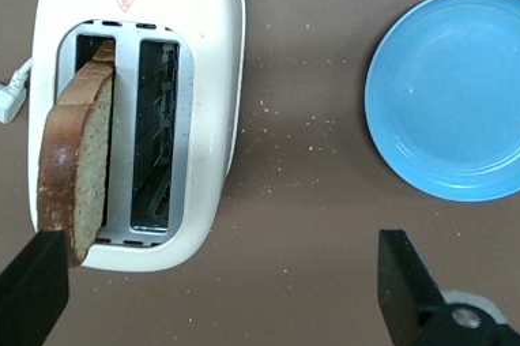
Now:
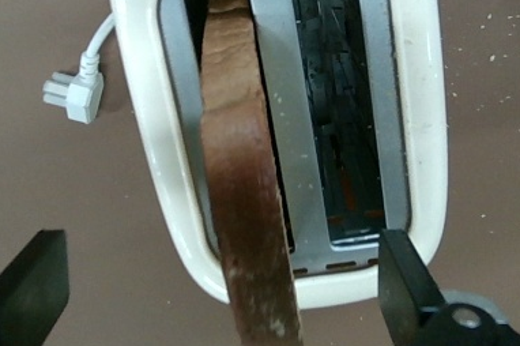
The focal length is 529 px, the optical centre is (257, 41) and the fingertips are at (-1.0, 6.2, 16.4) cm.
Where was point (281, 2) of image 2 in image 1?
[132, 62]
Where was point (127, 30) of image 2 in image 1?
[37, 56]
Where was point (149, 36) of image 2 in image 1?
[49, 63]
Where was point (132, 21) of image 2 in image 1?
[41, 51]
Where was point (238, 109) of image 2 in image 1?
[72, 107]
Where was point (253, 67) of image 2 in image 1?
[94, 91]
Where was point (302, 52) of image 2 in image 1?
[139, 96]
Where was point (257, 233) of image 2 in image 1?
[60, 169]
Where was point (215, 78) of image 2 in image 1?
[71, 91]
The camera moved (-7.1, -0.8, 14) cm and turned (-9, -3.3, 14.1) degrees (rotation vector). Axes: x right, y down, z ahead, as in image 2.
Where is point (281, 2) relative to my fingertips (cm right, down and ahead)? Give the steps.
In image 1: (132, 62)
Lens distortion: small
With the camera's turn undone = (132, 62) rotated by (9, 3.3, -14.1) degrees = (162, 6)
Shift in x = 162 - 281 = -119 px
Pixels from centre = 162 - 257 = -95 px
Depth = (focal length * move right - pixels from centre * move ahead) / shift = (529 * (-7.1) - (-95) * 14) / (-119) = (-3755.9 - (-1330)) / (-119) = -2425.9 / (-119) = 20.4 cm
Right of the camera = (x - centre x) * depth / focal length = (281 - 257) * 20.4 / 529 = 0.9 cm
Down from the camera = (y - centre y) * depth / focal length = (2 - 41) * 20.4 / 529 = -1.5 cm
From the fingertips = (right, down, depth) - fingertips = (0.9, -1.5, 20.4) - (-1.0, 6.2, 16.4) = (1.9, -7.7, 4.0) cm
Is that point where the fingertips would close? no
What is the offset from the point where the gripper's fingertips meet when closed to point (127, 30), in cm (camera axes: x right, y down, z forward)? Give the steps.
In image 1: (37, 56)
Lens distortion: small
With the camera's turn undone = (37, 56) rotated by (9, 3.3, -14.1) degrees = (72, 23)
Shift in x = 72 - 127 = -55 px
Pixels from centre = 72 - 257 = -185 px
Depth = (focal length * move right - pixels from centre * move ahead) / shift = (529 * (-7.1) - (-185) * 14) / (-55) = (-3755.9 - (-2590)) / (-55) = -1165.9 / (-55) = 21.2 cm
Right of the camera = (x - centre x) * depth / focal length = (127 - 257) * 21.2 / 529 = -5.2 cm
Down from the camera = (y - centre y) * depth / focal length = (30 - 41) * 21.2 / 529 = -0.4 cm
From the fingertips = (right, down, depth) - fingertips = (-5.2, -0.4, 21.2) - (-1.0, 6.2, 16.4) = (-4.2, -6.6, 4.8) cm
Is that point where the fingertips would close? no
